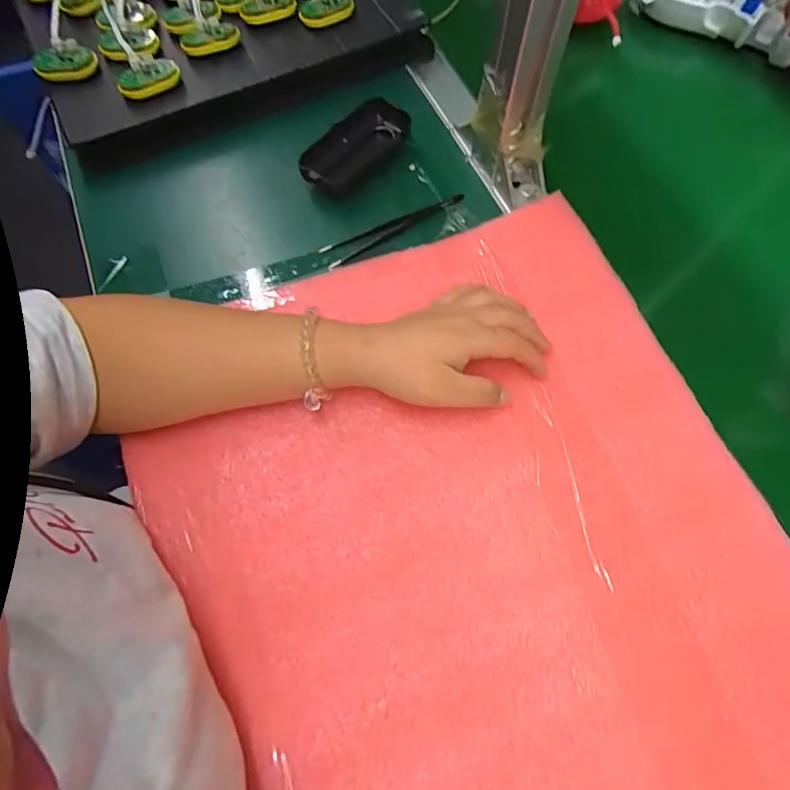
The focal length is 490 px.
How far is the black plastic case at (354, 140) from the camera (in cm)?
44.0
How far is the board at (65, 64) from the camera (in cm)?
45.6
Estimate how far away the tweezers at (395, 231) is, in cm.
42.0
